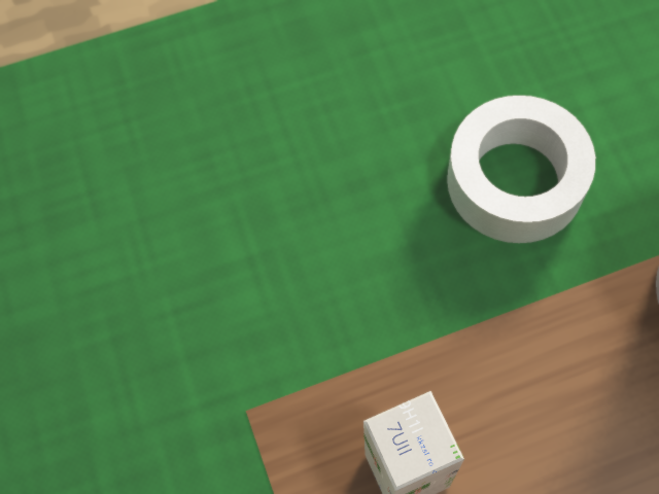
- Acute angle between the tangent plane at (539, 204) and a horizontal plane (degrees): 0
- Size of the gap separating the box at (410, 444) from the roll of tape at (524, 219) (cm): 8
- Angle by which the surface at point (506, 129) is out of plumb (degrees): 0
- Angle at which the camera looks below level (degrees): 67
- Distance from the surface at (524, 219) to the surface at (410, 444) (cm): 10
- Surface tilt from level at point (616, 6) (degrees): 0
